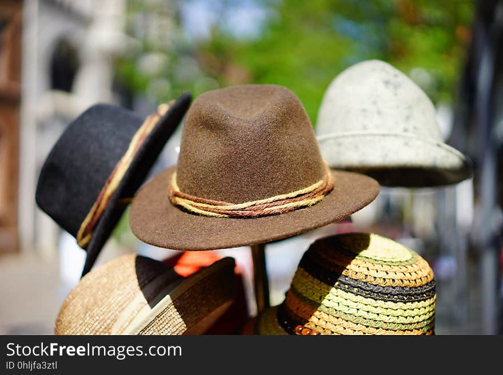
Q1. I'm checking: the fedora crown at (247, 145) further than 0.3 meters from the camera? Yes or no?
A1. yes

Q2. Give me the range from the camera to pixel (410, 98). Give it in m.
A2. 0.916

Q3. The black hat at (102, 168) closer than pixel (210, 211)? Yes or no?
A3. no

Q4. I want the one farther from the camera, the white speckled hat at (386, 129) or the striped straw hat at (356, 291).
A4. white speckled hat

